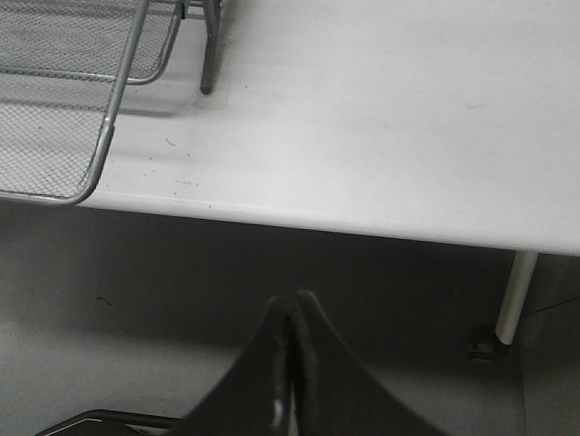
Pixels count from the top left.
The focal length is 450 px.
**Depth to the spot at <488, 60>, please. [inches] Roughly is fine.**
17 in

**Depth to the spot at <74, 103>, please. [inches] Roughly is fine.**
16 in

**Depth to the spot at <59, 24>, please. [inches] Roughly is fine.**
17 in

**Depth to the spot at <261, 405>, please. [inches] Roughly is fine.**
3 in

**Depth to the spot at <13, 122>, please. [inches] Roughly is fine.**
16 in

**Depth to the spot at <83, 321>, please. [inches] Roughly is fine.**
43 in

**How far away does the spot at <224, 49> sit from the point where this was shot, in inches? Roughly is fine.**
17 in

